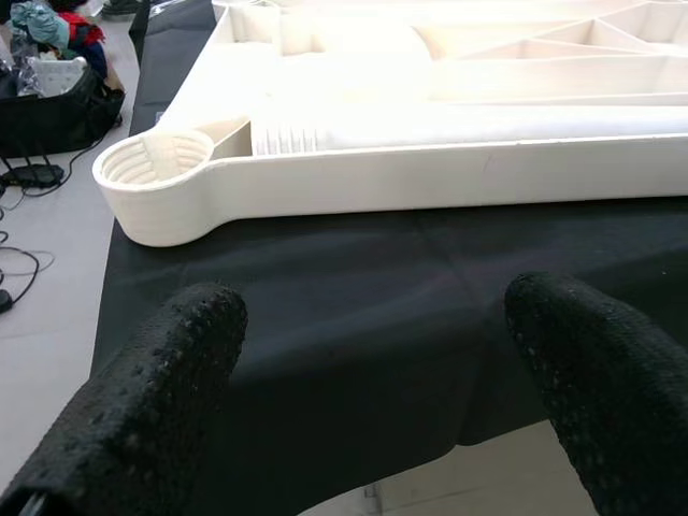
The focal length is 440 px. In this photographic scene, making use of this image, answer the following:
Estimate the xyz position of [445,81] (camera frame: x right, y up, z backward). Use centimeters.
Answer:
(6.5, 12.2, -29.8)

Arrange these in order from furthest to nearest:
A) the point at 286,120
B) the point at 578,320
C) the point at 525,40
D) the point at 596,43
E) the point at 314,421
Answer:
the point at 596,43
the point at 525,40
the point at 286,120
the point at 314,421
the point at 578,320

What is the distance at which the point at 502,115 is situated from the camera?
8.56 inches

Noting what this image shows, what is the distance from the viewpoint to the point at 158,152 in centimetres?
20.7

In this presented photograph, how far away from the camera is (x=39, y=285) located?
1.079 metres

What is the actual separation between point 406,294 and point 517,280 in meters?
0.089

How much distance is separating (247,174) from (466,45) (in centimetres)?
25.7

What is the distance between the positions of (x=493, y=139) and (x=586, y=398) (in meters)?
0.163

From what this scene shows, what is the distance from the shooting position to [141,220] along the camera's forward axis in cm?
19.4

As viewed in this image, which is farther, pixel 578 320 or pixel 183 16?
pixel 183 16

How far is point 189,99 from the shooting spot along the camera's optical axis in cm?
24.8

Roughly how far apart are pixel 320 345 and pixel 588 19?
15.81 inches

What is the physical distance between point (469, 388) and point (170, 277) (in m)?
0.136

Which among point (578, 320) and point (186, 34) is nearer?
point (578, 320)

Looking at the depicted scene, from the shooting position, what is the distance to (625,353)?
0.066 m

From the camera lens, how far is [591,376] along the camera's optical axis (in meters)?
0.071

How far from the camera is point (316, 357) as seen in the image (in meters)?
0.164

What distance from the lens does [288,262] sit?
20.0cm

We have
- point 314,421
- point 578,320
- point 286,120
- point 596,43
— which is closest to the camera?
point 578,320

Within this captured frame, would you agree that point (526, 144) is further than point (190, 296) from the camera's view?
Yes

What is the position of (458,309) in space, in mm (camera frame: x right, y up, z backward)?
(44, -20, -179)

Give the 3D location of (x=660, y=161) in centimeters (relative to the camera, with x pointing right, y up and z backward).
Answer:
(15.9, 5.1, -22.5)

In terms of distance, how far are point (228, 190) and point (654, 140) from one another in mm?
208
